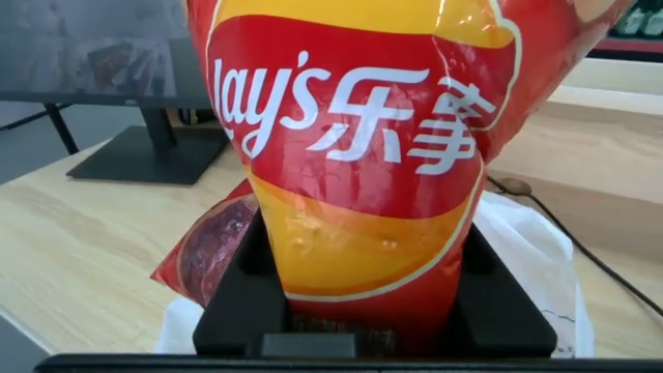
Query: For this image, is the spot at pixel (615, 248) less than 80 centimeters away from the camera?
Result: yes
Query: For this image, is the spot at pixel (538, 143) less than 20 centimeters away from the camera?
Result: no
Query: For this image, is the spot at pixel (120, 167) less than 130 centimeters away from the camera?
Result: yes
Query: For this image, is the spot at pixel (107, 264) less than 20 centimeters away from the camera?
Result: no
Query: For this image, is the spot at pixel (138, 247) less than 20 centimeters away from the camera?
Result: no
Query: For this image, is the spot at pixel (74, 42) less than 100 centimeters away from the camera?
Result: yes
